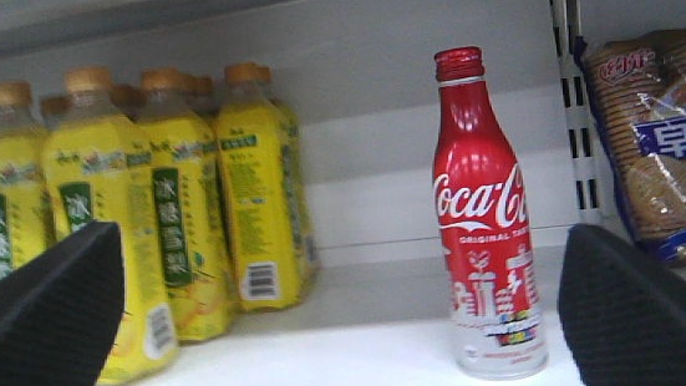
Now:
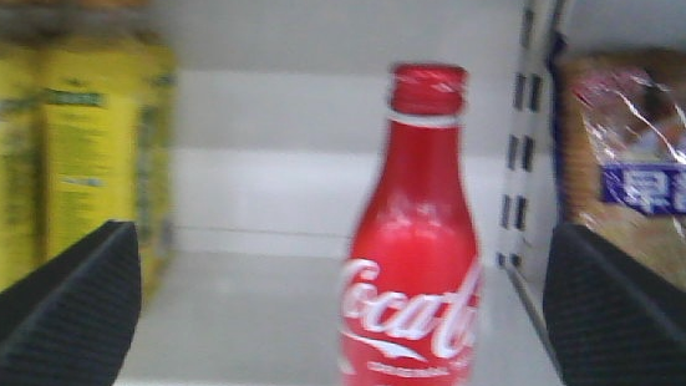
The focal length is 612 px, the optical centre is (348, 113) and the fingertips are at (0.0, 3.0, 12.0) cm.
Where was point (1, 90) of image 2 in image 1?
[196, 137]
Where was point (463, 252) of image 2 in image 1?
[503, 157]
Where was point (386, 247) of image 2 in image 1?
[451, 163]
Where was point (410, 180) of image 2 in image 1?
[457, 119]
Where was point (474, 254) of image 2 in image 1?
[512, 159]
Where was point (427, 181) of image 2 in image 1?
[468, 116]
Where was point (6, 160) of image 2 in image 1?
[204, 183]
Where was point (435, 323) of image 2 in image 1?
[492, 202]
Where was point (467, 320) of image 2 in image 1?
[515, 202]
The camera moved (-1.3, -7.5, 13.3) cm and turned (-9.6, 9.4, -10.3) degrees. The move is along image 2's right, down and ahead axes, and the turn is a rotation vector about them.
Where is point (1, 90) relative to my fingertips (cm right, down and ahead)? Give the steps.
Match in image 1: (196, 137)
Lens distortion: small
Corrected for the turn = (196, 137) rotated by (9.6, -9.4, 10.3) degrees = (89, -6)
Shift in y = -6 - 90 = -96 px
Pixels from centre = -6 - 113 = -119 px
Depth = (focal length · move down - pixels from centre · move ahead) / shift = (612 · (-7.5) - (-119) · 13.3) / (-96) = (-4590 - (-1582.7)) / (-96) = -3007.3 / (-96) = 31.3 cm
Right of the camera ≈ -17.5 cm
Down from the camera ≈ -1.2 cm
Offset = (right, down, depth) - fingertips = (-17.5, -1.2, 31.3) - (0.0, 3.0, 12.0) = (-17.5, -4.2, 19.3) cm
Would closing now pinch that exact spot? no
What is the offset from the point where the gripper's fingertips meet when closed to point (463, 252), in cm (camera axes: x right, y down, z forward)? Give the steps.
Match in image 1: (503, 157)
Lens distortion: small
Corrected for the turn = (503, 157) rotated by (9.6, -9.4, 10.3) degrees = (399, 72)
Shift in y = 72 - 252 = -180 px
Pixels from centre = 72 - 113 = -41 px
Depth = (focal length · move down - pixels from centre · move ahead) / shift = (612 · (-7.5) - (-41) · 13.3) / (-180) = (-4590 - (-545.3)) / (-180) = -4044.7 / (-180) = 22.5 cm
Right of the camera = (x - centre x) · depth / focal length = (463 - 348) · 22.5 / 612 = 4.2 cm
Down from the camera = (y - centre y) · depth / focal length = (252 - 113) · 22.5 / 612 = 5.1 cm
Offset = (right, down, depth) - fingertips = (4.2, 5.1, 22.5) - (0.0, 3.0, 12.0) = (4.2, 2.1, 10.5) cm
Would closing now pinch that exact spot? no
